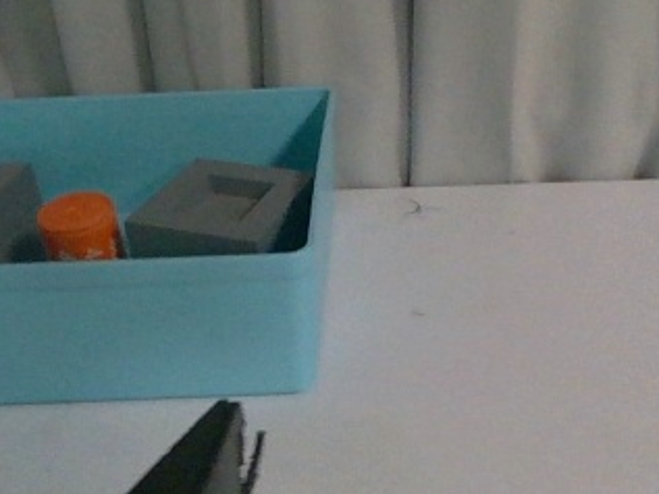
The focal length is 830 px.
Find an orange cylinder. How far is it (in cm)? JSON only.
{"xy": [80, 223], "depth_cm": 49.7}
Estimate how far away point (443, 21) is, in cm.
61.1
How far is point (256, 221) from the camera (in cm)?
49.4
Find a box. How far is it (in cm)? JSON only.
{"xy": [204, 326], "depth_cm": 45.2}
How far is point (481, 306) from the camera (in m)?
0.558
